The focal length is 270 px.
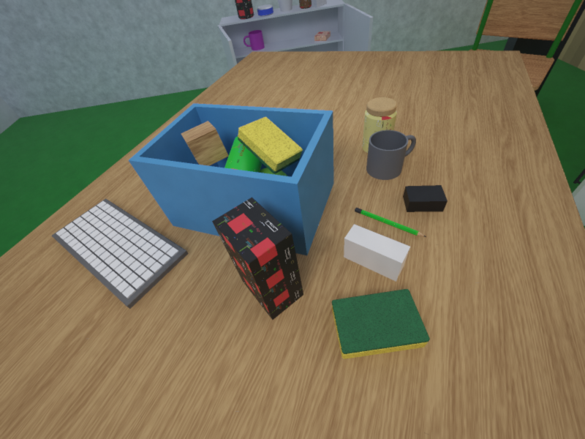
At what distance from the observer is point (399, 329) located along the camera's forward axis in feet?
1.193

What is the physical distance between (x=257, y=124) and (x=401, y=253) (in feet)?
1.049

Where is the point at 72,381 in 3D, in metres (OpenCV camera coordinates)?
(-0.319, 0.234, 0.397)

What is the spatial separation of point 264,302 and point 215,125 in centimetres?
39.8

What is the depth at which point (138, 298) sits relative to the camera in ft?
1.536

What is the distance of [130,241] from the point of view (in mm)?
549

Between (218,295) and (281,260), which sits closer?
(281,260)

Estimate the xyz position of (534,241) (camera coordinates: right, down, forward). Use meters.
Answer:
(0.405, 0.036, 0.458)

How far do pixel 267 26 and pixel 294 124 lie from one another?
145.8 centimetres

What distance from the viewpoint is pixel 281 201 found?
0.405m

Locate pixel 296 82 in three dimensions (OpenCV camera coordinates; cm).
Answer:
(1.5, -50.1, 100.2)

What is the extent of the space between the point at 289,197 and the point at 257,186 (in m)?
0.050

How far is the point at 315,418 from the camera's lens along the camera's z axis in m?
0.334

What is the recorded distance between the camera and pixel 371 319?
0.377 meters

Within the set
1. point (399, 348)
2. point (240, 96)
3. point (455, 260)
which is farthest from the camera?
point (240, 96)

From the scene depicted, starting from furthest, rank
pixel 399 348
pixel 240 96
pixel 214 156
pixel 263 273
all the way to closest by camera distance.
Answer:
1. pixel 240 96
2. pixel 214 156
3. pixel 399 348
4. pixel 263 273

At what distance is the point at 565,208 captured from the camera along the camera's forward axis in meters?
0.494

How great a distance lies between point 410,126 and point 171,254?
65.9 cm

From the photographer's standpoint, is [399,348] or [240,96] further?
[240,96]

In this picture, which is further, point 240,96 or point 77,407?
point 240,96

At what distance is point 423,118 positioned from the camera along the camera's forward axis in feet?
2.438

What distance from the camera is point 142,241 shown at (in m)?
0.542

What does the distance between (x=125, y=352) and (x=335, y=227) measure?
15.78 inches
